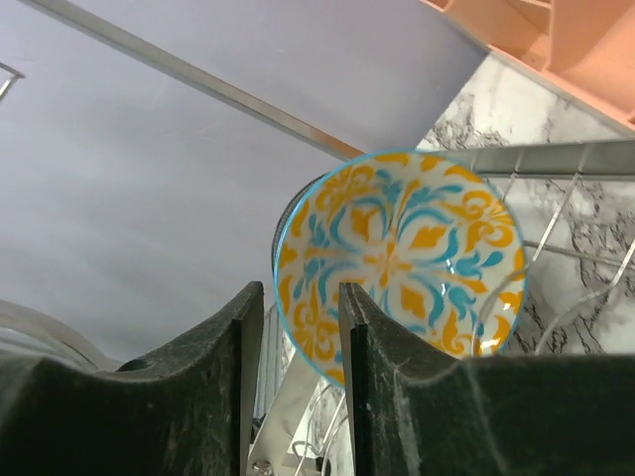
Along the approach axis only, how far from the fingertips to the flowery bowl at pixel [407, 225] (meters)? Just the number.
0.053
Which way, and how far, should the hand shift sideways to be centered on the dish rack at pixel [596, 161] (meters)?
right by 0.120
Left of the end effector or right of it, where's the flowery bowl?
right
